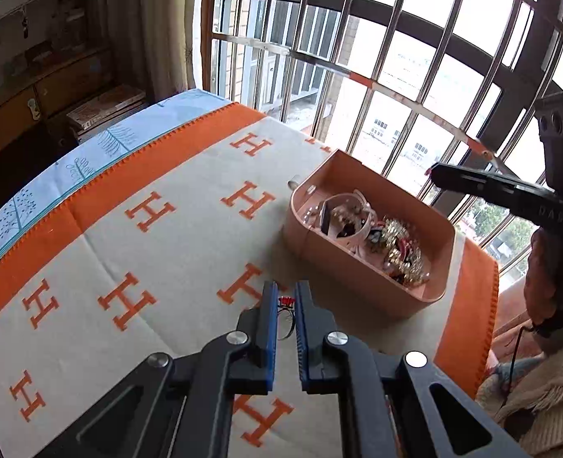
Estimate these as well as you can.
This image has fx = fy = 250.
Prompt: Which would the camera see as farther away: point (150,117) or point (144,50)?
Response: Point (144,50) sits farther back.

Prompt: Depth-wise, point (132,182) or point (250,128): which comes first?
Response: It's point (132,182).

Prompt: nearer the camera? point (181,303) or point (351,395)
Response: Point (351,395) is in front.

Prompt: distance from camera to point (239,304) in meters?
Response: I'd estimate 0.217 meters.

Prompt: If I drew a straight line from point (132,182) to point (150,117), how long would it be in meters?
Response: ~0.177 meters

